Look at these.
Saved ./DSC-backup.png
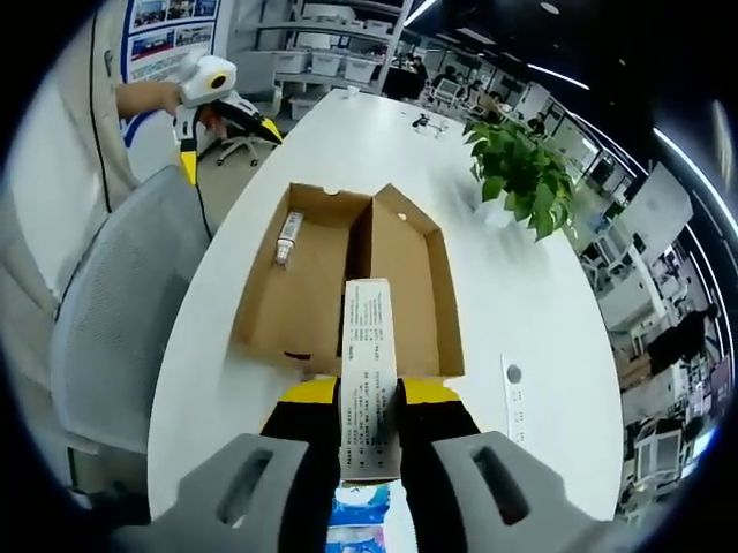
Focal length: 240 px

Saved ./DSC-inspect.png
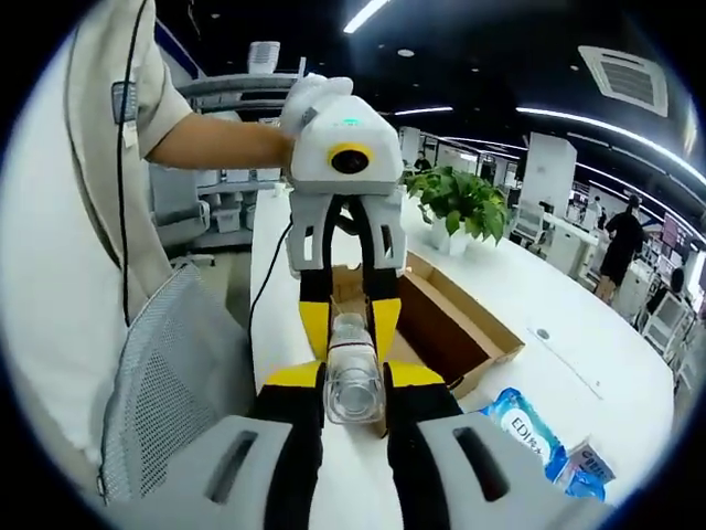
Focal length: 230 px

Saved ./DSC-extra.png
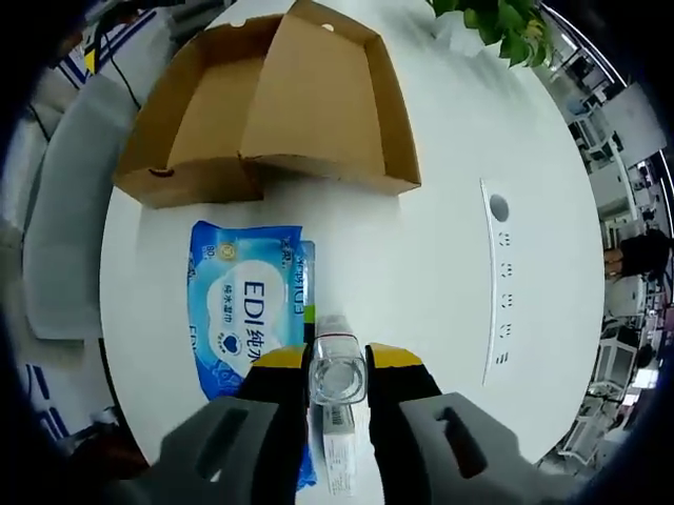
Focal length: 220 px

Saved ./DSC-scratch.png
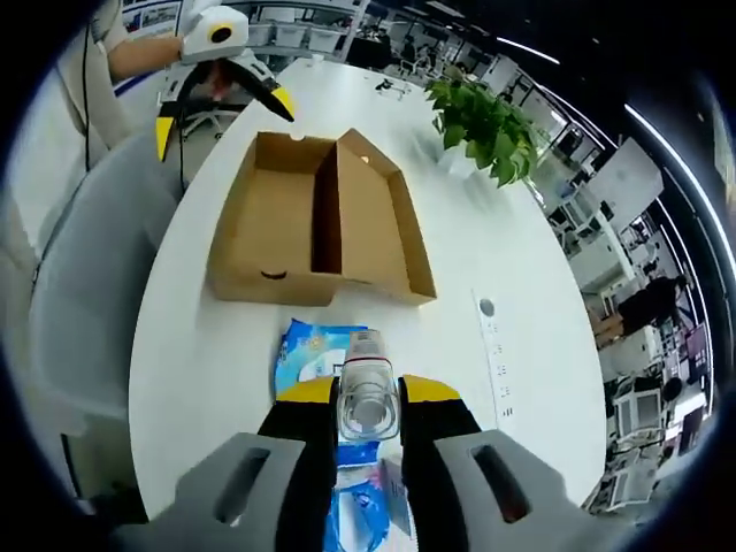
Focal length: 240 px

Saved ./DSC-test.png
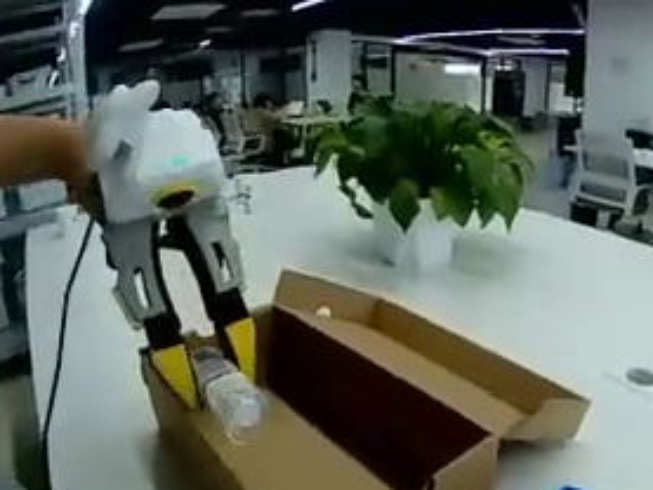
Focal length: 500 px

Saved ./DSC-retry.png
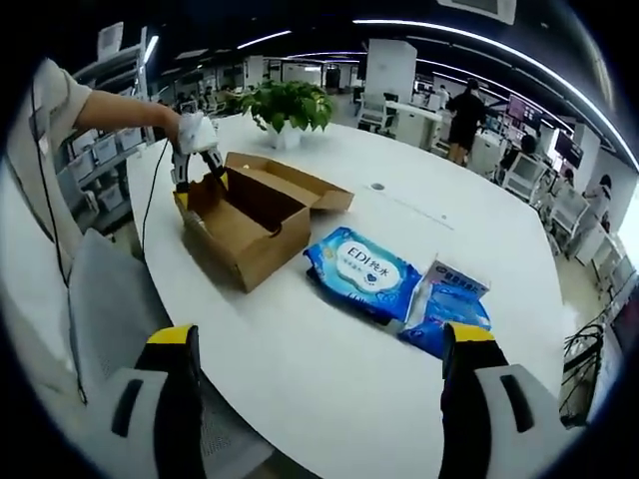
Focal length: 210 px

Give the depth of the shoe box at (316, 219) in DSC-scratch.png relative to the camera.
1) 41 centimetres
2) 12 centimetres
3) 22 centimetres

1)

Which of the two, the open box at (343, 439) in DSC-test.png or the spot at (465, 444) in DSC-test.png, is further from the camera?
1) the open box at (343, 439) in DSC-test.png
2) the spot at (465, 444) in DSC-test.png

1)

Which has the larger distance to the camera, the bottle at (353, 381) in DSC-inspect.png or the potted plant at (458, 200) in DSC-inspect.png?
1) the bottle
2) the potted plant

2)

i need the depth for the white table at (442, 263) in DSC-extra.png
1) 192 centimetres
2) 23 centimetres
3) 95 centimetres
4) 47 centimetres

2)

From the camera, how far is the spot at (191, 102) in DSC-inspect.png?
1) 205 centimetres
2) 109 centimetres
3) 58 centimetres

1)

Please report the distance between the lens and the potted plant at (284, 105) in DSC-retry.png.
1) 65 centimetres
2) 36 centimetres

1)

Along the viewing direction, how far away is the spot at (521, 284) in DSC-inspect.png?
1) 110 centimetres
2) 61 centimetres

2)

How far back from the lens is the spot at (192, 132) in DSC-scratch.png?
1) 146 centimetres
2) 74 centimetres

1)

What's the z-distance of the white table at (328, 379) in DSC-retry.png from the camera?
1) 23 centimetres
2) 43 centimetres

1)

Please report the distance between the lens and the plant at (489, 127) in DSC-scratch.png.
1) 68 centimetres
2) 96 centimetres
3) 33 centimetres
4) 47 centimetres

4)

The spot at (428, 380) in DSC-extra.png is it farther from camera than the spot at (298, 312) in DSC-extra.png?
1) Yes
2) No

2)

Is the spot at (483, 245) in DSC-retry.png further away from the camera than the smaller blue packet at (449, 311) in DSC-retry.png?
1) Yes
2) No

1)

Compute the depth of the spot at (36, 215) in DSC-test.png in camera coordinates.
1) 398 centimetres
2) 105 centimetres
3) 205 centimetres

3)

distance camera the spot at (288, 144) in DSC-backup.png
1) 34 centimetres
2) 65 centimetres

2)

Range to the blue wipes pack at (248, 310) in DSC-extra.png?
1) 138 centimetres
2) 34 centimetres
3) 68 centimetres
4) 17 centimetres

4)

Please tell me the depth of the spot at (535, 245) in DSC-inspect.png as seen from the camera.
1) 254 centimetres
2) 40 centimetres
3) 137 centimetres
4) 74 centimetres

1)

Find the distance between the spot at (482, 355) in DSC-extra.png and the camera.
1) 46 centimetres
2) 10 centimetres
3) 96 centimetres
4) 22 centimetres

4)

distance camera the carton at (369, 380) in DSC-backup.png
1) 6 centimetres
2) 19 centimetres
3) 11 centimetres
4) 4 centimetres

3)

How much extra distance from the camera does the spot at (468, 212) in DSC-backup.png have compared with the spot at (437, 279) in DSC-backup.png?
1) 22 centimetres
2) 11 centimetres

1)

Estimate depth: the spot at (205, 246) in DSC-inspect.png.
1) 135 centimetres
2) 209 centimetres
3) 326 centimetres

2)

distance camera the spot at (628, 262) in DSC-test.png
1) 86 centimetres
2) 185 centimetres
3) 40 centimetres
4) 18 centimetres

1)

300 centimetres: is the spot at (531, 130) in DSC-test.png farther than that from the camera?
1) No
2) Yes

2)

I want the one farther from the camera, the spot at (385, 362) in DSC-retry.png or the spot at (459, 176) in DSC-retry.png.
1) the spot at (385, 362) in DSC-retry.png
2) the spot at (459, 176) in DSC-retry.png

2)

